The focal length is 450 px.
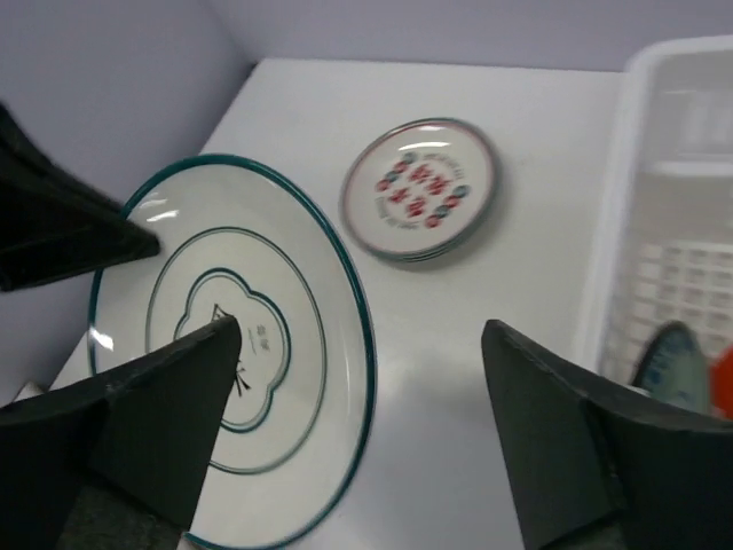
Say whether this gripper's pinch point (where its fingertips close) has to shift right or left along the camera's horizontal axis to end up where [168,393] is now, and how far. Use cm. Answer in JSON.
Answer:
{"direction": "left", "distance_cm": 4.1}

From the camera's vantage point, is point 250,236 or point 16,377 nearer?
point 250,236

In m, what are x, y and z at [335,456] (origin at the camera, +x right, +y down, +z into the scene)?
(-0.019, 0.081, 0.200)

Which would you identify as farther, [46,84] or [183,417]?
[46,84]

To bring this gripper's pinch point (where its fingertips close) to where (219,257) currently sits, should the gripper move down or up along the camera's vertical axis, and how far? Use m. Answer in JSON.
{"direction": "up", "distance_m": 0.028}

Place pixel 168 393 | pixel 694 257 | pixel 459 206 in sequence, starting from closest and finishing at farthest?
pixel 168 393
pixel 694 257
pixel 459 206

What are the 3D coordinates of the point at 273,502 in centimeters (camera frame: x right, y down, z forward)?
(-5.1, 11.0, 21.6)

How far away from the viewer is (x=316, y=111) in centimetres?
72.5

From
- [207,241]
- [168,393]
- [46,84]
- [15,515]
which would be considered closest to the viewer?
[15,515]

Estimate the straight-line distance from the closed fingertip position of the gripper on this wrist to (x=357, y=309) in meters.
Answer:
0.045

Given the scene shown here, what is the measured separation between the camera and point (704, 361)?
0.863ft

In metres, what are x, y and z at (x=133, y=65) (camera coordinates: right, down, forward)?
(-0.406, -0.345, 0.735)

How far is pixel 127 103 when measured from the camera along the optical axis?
0.744 meters

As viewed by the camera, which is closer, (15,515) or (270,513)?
(15,515)

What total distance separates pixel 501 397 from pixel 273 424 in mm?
138

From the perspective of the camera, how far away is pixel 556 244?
0.475 metres

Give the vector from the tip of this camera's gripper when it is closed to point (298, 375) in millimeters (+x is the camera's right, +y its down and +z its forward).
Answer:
(-33, 30, 68)

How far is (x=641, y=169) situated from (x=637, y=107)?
4.8 centimetres

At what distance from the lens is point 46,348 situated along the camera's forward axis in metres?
0.753

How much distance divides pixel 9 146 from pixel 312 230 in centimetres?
17.6

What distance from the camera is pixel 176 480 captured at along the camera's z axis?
0.341 feet

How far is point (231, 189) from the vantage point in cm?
23.0

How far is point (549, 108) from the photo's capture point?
1.798 feet

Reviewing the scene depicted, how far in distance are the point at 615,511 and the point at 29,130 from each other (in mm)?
833

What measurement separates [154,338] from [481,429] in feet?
0.996

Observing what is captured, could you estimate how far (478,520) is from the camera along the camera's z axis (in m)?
0.399

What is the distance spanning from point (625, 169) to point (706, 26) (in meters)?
0.258
